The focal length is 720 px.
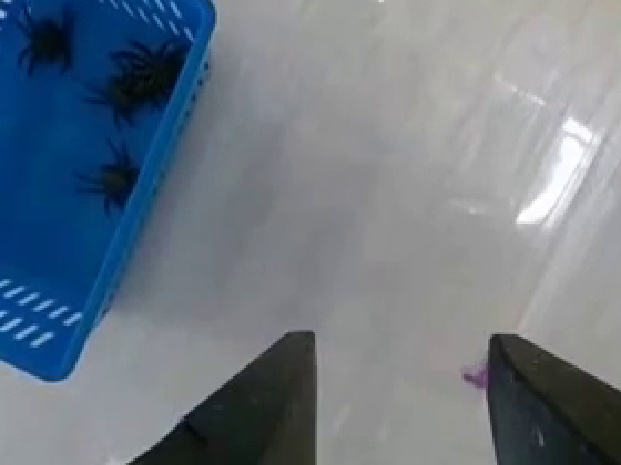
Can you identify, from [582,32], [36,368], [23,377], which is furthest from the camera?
[23,377]

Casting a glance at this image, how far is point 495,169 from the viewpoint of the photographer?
0.985 feet

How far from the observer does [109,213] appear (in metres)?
0.315

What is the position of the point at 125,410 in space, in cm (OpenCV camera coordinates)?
(-8.3, 8.0, 32.5)

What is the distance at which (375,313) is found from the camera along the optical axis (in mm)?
310

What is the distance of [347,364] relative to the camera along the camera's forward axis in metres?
0.312

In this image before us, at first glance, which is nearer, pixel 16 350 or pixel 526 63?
pixel 16 350

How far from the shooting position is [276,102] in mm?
310

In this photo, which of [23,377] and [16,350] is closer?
[16,350]

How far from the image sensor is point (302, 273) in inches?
12.31

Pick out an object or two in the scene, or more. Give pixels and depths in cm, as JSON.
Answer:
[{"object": "blue basket", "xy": [3, 167], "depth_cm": 32.0}]

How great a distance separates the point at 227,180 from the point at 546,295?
0.146 m

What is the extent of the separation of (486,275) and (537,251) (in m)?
0.024

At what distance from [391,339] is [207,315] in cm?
8.1

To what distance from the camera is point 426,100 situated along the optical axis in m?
0.302

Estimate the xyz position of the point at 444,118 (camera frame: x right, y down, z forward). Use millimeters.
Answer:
(57, -48, 302)

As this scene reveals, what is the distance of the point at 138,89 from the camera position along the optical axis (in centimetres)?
31.0
